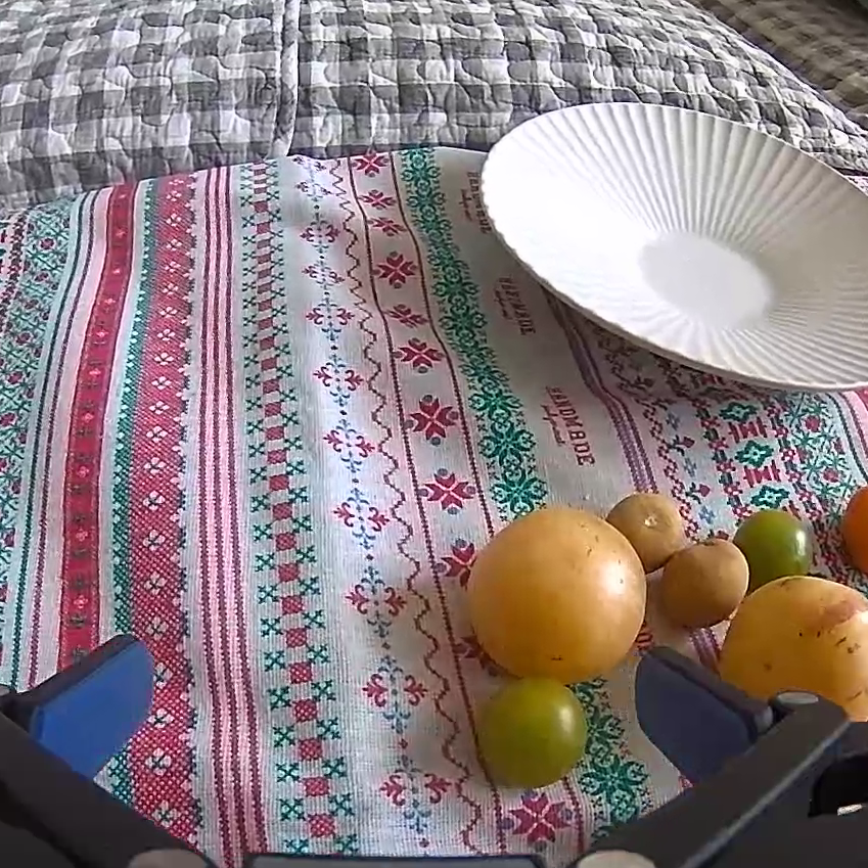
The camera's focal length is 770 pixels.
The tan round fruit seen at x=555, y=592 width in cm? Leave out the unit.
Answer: 4.9
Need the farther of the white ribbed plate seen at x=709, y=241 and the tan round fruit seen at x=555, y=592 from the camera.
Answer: white ribbed plate
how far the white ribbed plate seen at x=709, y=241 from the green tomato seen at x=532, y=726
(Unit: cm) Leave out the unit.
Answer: 26.1
